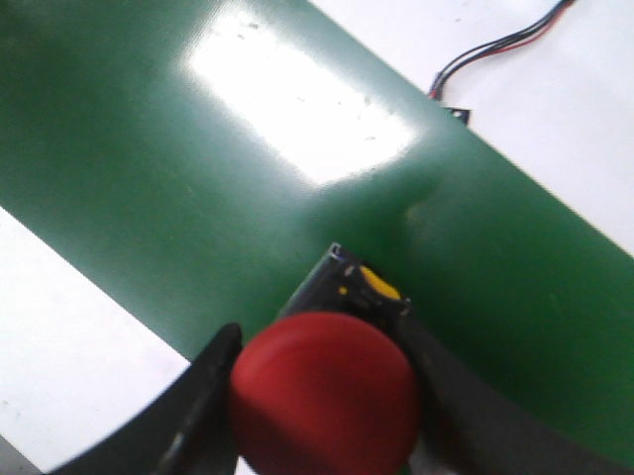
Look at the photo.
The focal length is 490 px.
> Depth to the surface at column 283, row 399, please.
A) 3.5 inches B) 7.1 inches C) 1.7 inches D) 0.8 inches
A) 3.5 inches
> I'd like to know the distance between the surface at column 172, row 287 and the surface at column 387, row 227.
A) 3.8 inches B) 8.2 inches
A) 3.8 inches
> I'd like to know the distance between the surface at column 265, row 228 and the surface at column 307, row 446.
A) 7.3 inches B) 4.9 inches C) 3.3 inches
B) 4.9 inches
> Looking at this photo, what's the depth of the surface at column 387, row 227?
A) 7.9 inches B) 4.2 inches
A) 7.9 inches
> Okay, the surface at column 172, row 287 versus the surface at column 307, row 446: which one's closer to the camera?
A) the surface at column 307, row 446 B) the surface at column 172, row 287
A) the surface at column 307, row 446
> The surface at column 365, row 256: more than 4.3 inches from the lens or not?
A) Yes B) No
A) Yes
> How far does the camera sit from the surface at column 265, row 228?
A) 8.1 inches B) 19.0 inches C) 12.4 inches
A) 8.1 inches
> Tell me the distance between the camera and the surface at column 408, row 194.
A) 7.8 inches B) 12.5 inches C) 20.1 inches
A) 7.8 inches
